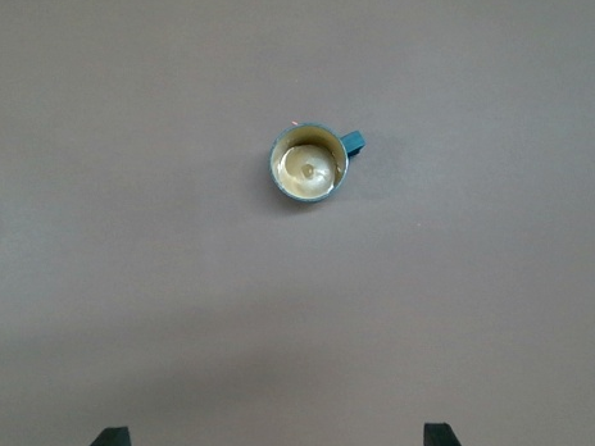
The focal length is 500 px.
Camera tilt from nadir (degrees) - 2°
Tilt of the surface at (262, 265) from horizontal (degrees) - 0°
